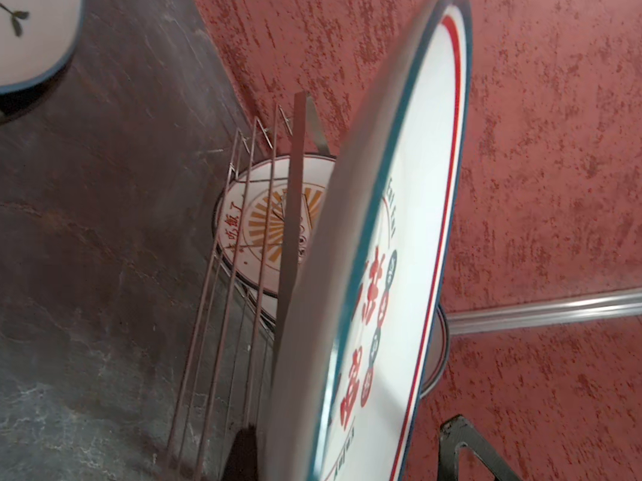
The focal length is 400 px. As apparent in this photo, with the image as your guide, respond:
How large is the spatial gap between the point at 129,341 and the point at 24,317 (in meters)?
0.08

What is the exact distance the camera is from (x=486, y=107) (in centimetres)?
58.4

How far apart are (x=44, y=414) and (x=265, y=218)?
0.797 feet

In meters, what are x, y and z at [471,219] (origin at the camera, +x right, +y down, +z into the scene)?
(0.252, -0.036, 0.742)

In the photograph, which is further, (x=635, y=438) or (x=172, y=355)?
(x=635, y=438)

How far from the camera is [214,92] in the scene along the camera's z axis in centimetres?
46.1

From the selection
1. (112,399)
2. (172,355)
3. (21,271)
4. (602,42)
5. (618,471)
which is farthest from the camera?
(618,471)

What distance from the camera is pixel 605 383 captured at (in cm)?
83.5

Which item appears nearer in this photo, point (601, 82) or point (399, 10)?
point (399, 10)

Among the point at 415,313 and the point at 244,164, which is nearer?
the point at 415,313

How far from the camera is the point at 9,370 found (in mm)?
176

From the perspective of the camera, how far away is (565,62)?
1.774 ft

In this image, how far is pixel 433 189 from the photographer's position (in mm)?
205

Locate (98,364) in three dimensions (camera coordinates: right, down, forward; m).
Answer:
(-0.135, 0.069, 0.231)

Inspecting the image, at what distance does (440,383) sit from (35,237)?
0.85 meters

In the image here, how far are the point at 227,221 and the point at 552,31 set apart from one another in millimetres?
443

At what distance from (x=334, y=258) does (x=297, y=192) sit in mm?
254

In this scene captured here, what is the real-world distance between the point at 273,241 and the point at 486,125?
0.39m

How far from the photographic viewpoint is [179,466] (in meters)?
0.28

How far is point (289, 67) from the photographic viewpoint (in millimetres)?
541

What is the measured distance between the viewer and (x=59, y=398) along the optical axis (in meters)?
0.20

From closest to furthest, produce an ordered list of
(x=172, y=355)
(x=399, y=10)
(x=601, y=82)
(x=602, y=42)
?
(x=172, y=355) < (x=399, y=10) < (x=602, y=42) < (x=601, y=82)

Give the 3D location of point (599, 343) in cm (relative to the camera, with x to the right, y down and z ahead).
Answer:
(53.2, 18.3, 87.9)
